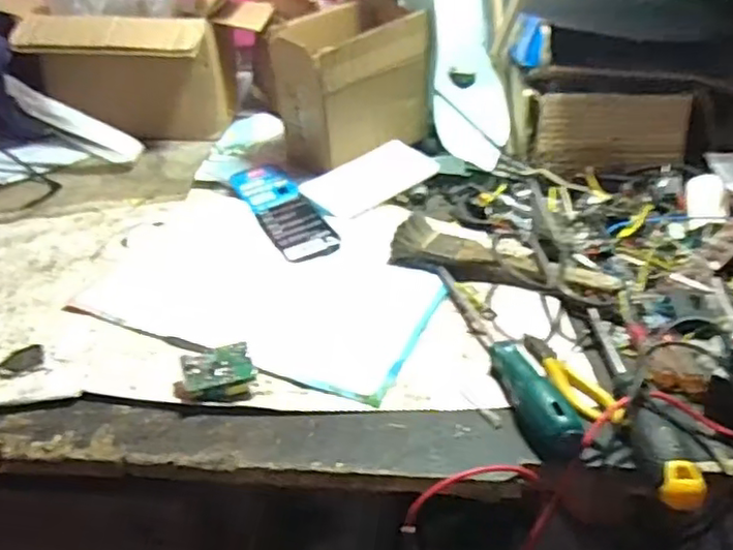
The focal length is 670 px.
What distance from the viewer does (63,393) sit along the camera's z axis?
45.9 cm

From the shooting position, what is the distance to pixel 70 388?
18.21 inches

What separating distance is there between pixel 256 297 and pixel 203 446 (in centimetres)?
15.6

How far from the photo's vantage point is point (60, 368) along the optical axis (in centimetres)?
48.3

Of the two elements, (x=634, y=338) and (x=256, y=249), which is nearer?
(x=634, y=338)

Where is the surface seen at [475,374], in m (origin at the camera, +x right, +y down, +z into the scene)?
(0.077, 0.071, 0.487)

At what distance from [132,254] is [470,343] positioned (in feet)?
1.047

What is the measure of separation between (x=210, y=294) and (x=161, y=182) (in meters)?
0.236

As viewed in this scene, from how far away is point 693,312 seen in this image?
526 millimetres

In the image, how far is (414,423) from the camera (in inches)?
17.50

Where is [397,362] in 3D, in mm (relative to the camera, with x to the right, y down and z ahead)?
(22, 64, 494)

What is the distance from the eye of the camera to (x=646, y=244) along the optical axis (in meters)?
0.585

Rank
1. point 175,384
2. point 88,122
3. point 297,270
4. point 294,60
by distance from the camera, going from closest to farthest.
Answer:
point 175,384 → point 297,270 → point 294,60 → point 88,122

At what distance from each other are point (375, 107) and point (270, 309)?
10.91 inches

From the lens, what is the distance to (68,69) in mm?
708

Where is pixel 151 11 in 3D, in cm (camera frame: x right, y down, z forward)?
(-26.1, -32.0, 80.3)

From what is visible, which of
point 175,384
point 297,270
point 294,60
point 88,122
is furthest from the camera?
point 88,122

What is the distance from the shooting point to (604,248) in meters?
0.610

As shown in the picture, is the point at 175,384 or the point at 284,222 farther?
the point at 284,222

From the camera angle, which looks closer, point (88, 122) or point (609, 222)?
point (609, 222)

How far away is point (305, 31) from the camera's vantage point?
0.681 meters

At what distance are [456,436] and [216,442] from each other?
0.155 metres

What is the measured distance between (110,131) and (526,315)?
498 millimetres
